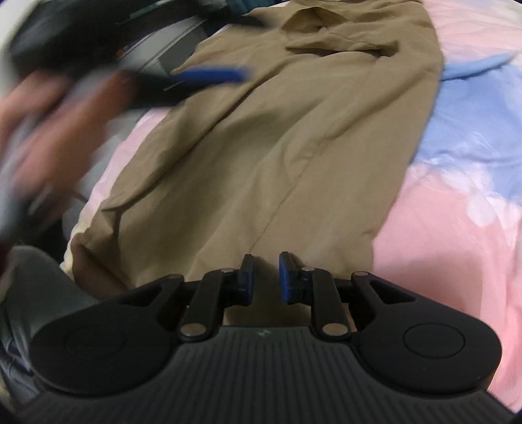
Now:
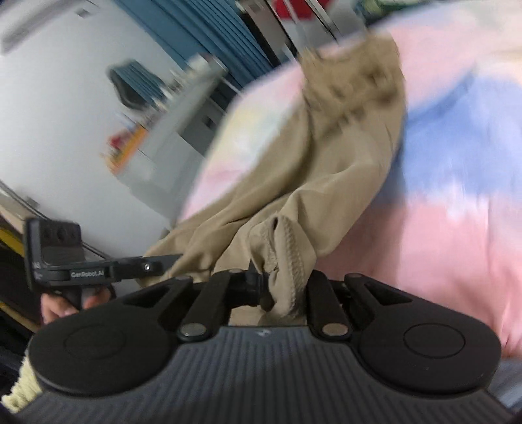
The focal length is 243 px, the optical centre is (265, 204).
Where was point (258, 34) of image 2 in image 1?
out of view
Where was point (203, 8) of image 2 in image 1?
out of view
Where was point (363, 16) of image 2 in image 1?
out of view
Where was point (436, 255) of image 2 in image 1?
[450, 282]
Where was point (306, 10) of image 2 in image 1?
out of view
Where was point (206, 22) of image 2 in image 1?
out of view
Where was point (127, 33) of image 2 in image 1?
out of view
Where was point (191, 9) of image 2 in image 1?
out of view
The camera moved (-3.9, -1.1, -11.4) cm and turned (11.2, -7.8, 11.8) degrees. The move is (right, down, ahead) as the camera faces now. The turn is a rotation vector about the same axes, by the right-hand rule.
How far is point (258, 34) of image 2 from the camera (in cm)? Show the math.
In image 1: out of view, so can't triangulate
Depth by eye ≈ 97.1 cm
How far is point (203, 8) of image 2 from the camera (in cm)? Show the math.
In image 1: out of view, so can't triangulate
Depth by eye ≈ 146.4 cm
